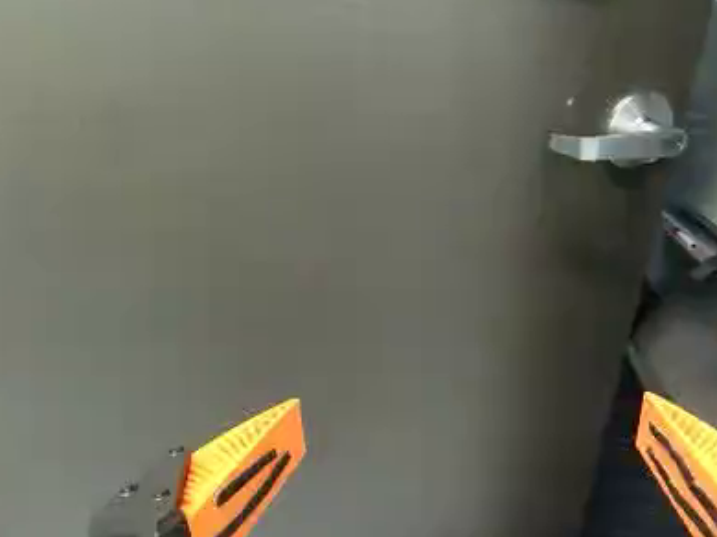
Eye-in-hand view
Question: I need the actual distance from pixel (x=697, y=285) to pixel (x=583, y=376), not the on-screen one. [centimeters]
Answer: 67.2cm

Question: Give the depth of pixel (x=15, y=403) relative to the camera. [centimeters]
Answer: 53.0cm

Question: Along the viewing direction, how far away is pixel (x=230, y=28) in centimeters?
Answer: 40.7cm

Question: What is the depth value of pixel (x=526, y=502) in centimeters?
Answer: 72.4cm

Question: Which one is closer to the lens, pixel (x=557, y=10) or pixel (x=583, y=376), in this image?
Answer: pixel (x=557, y=10)

